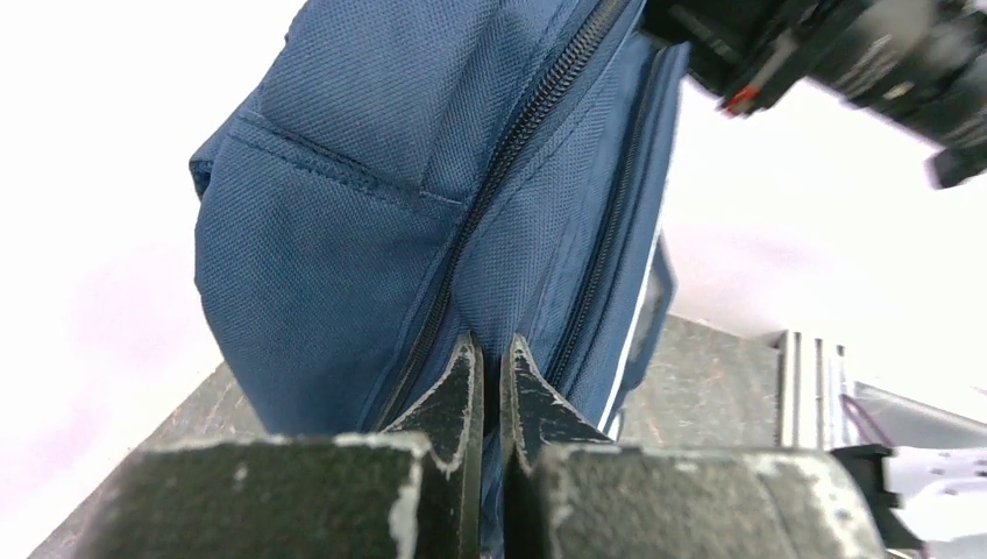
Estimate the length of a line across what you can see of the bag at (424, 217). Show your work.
Actual size ≈ 14.4 cm
Opposite edges: (199, 217), (657, 217)
Size in the image = 657 - 199 = 458 px
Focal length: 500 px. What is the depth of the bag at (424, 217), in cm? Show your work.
Depth = focal length * actual size / size in the image = 500 * 14.4 / 458 = 15.7 cm
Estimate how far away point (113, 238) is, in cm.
51.7
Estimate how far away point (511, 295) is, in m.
0.14
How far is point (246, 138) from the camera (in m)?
0.13
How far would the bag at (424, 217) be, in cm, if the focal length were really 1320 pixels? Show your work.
Depth = focal length * actual size / size in the image = 1320 * 14.4 / 458 = 41.5 cm
